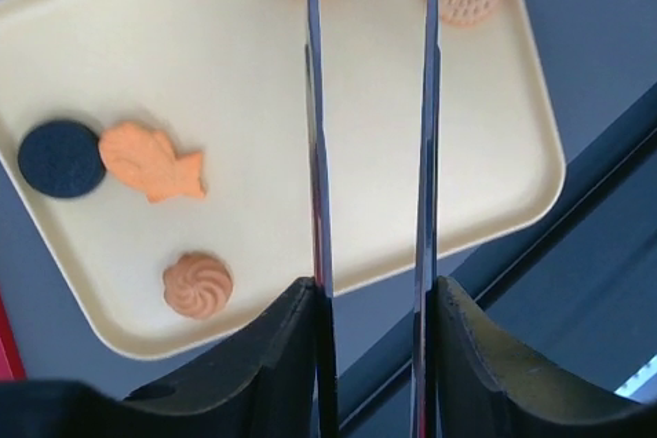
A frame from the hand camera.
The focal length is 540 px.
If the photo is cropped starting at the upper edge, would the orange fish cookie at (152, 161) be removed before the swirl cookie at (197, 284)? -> Yes.
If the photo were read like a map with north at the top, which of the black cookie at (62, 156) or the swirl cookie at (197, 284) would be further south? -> The swirl cookie.
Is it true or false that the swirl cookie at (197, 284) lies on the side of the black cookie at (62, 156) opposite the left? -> True.
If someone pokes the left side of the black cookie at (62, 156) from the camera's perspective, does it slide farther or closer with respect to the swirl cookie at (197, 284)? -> Closer.
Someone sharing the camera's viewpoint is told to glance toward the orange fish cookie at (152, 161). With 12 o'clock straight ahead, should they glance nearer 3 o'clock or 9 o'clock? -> 9 o'clock.
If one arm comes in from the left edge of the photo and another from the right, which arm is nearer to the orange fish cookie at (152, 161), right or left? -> Left.
